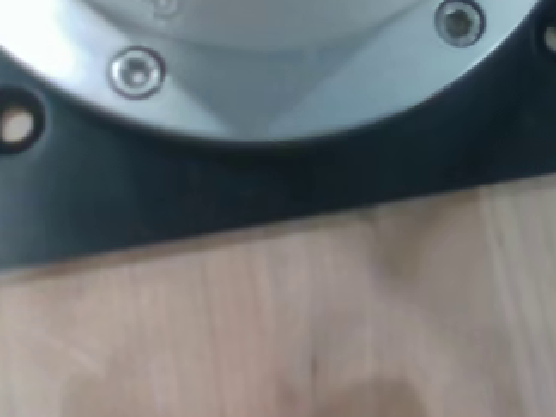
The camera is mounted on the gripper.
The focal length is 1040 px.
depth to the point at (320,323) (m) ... 0.187
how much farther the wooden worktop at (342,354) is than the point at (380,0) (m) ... 0.070
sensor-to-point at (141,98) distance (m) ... 0.165
